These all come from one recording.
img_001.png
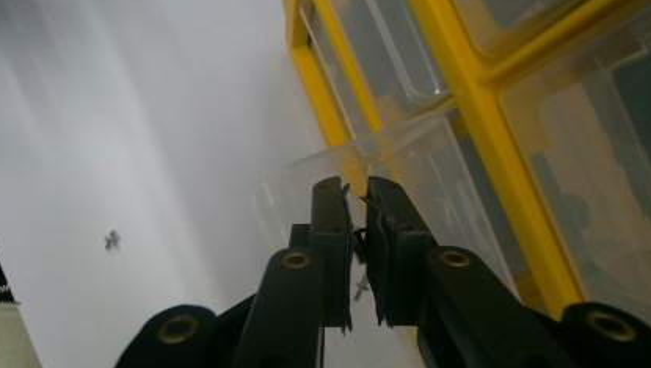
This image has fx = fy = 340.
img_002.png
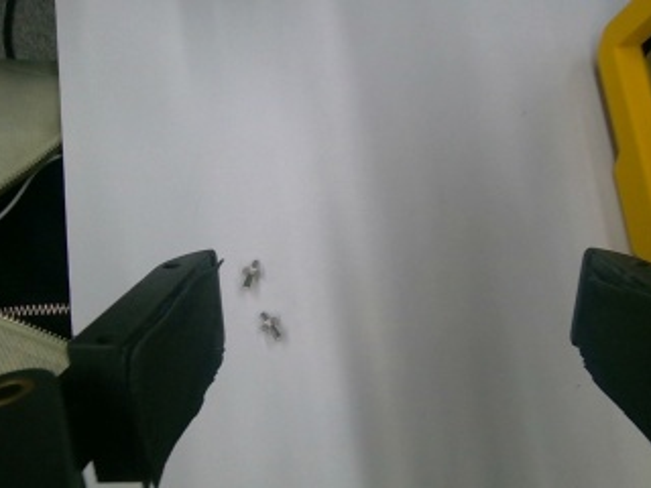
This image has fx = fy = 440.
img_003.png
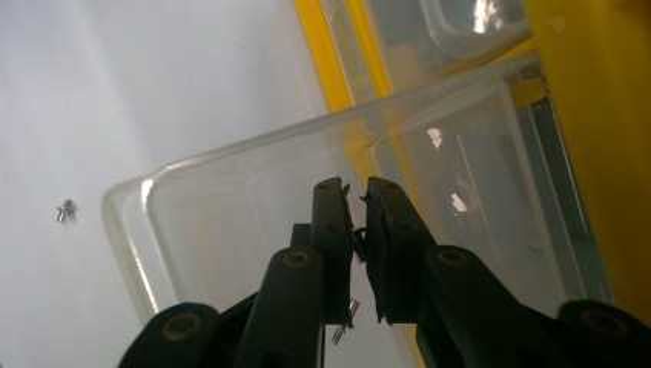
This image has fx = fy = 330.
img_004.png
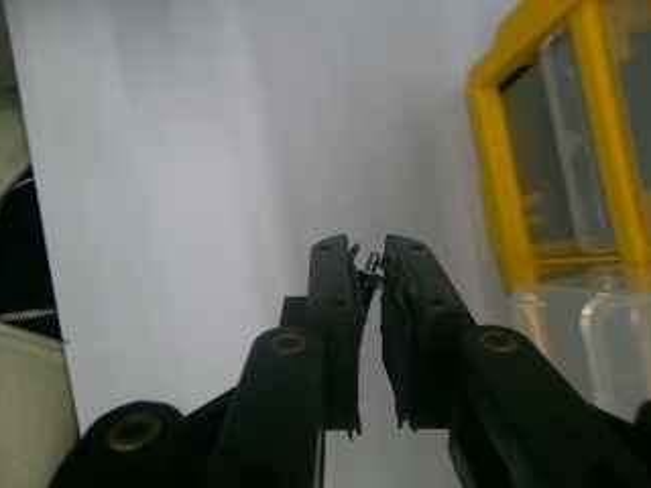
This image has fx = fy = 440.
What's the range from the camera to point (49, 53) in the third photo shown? It's 24.1cm away.
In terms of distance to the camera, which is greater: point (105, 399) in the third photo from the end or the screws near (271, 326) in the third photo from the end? The screws near (271, 326) in the third photo from the end is farther.
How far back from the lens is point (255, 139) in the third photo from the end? About 23.8cm.
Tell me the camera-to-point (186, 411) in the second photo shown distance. 7.9cm, roughly.
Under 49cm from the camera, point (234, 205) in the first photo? Yep.
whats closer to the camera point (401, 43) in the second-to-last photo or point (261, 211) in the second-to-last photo It looks like point (401, 43) in the second-to-last photo is nearer.
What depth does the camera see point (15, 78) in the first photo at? Point (15, 78) in the first photo sits about 29.5cm away.
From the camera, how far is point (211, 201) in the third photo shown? It's roughly 25.2cm from the lens.
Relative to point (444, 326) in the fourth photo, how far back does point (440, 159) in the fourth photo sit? That's about 23.6cm.
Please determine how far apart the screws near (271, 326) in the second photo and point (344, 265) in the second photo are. Around 4.8cm.
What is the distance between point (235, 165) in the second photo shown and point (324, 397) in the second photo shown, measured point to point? That's roughly 12.6cm.
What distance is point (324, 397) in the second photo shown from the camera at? It's about 21.7cm away.
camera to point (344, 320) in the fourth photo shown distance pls 8.0cm.
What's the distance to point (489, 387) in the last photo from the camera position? Depth: 6.3cm.
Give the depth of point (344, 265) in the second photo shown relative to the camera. 22.8cm.
